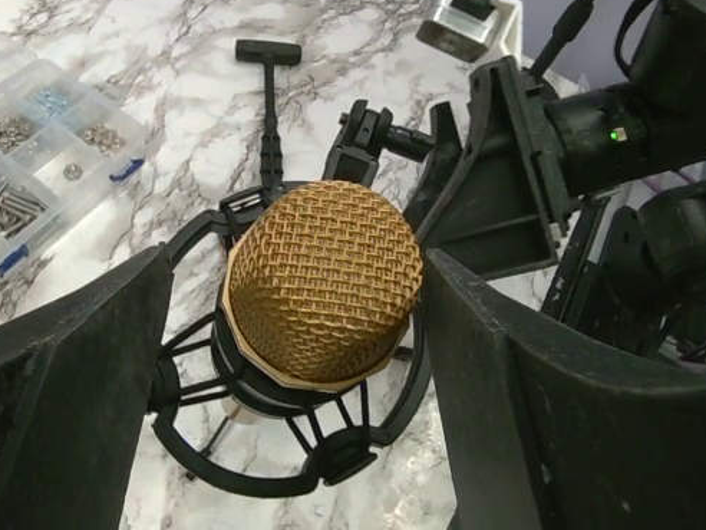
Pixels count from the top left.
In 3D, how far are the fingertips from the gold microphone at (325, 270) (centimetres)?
~2.6 cm

